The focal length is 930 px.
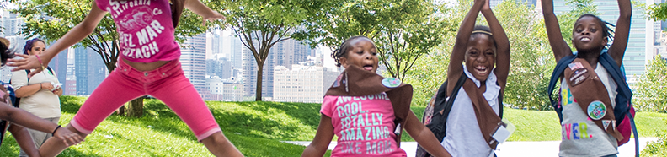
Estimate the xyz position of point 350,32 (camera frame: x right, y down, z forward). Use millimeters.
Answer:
(679, -1740, 35622)

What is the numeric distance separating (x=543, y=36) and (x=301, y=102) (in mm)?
19766

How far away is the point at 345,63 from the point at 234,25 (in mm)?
35450

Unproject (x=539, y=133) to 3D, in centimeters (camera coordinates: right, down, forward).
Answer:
(993, 266, 4436)

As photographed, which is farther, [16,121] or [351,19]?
[351,19]

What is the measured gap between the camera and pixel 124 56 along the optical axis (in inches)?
172

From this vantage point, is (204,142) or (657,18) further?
(657,18)

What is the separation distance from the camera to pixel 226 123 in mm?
30917

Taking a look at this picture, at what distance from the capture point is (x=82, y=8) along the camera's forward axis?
27.7 m

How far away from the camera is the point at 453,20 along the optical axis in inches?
1613

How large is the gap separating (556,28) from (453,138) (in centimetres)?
74

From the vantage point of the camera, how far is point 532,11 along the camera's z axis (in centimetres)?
6473

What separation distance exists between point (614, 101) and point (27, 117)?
2.78m

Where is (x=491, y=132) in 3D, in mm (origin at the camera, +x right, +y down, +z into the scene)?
(783, 269, 4570)

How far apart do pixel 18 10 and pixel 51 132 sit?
28.8 metres

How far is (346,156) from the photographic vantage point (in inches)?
177

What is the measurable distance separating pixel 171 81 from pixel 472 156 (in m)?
1.52

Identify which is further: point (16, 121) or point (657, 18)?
point (657, 18)

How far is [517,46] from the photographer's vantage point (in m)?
58.8

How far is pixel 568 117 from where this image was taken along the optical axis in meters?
4.52

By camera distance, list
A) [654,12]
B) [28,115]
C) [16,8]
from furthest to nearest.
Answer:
[16,8]
[654,12]
[28,115]

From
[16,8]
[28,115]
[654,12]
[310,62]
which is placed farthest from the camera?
[310,62]

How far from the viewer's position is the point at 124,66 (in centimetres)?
444
